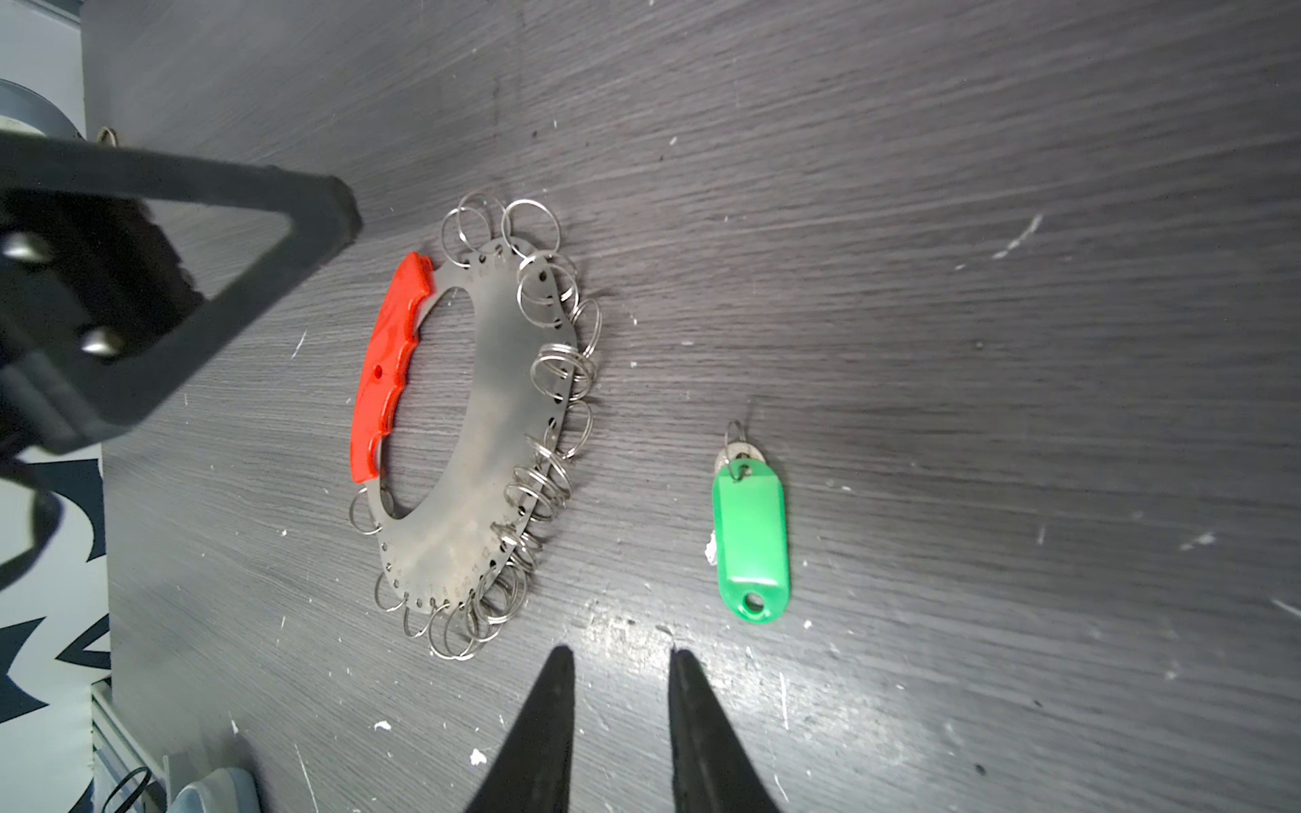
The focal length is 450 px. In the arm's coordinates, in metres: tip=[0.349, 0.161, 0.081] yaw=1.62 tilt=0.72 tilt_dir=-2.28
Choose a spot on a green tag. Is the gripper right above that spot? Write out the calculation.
Green tag: at (747, 492)
Going straight down, the gripper lands at: (720, 577)
Offset right in the picture ~ 0.008 m
Offset up in the picture ~ 0.026 m
Picture right, in the arm's axes = (cos(yaw), sin(yaw)) = (cos(1.62), sin(1.62)) = (-0.049, 0.999)
Picture up, in the arm's axes = (-sin(yaw), cos(yaw)) = (-0.999, -0.049)
Move = offset right * picture right + offset up * picture up = 0.008 * (-0.049, 0.999) + 0.026 * (-0.999, -0.049) = (-0.026, 0.007) m
New position = tip + move = (0.349, 0.161) + (-0.026, 0.007) = (0.323, 0.168) m
Distance to move = sqrt((-0.026)**2 + 0.007**2) = 0.027 m
Lined up (within 0.02 m)? 0.027 >= 0.02, so no
